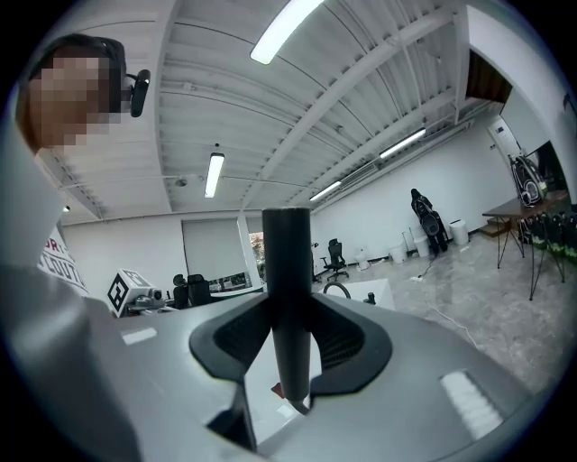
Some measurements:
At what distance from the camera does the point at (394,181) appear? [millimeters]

3335 mm.

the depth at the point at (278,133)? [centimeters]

189.8 cm or so.

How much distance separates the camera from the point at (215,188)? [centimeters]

The point at (215,188) sits about 219.0 cm away.

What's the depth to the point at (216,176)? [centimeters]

Estimated at 192.9 cm.

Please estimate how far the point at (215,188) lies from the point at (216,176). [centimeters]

Estimated: 33.6 cm.

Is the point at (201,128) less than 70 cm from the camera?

No.

